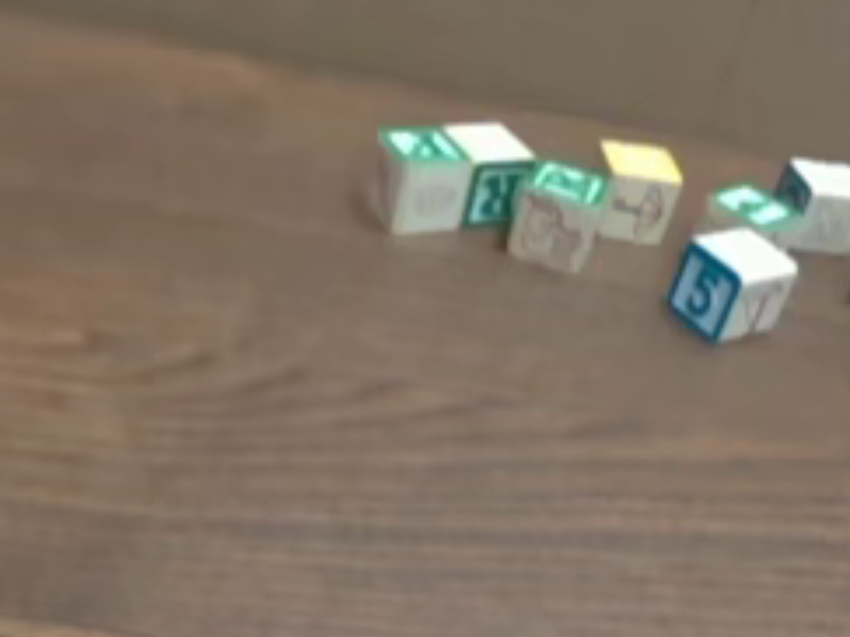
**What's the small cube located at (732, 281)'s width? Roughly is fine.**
4 centimeters

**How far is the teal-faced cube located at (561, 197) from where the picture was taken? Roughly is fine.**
43 centimeters

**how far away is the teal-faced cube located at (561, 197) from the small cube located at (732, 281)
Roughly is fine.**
7 centimeters

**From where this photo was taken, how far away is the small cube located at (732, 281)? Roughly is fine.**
41 centimeters

